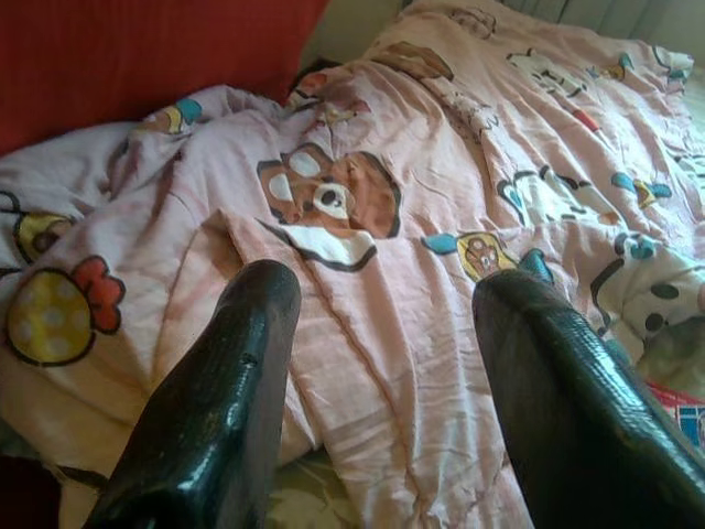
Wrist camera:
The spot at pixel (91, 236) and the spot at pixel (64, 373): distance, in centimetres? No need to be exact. 10 cm.
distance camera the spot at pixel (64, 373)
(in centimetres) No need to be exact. 31 cm.
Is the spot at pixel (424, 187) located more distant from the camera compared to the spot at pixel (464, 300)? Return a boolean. True
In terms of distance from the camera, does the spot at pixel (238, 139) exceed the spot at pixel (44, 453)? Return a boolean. True
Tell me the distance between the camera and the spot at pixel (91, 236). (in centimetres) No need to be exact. 34 cm.
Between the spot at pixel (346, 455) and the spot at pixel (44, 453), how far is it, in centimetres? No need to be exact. 21 cm.
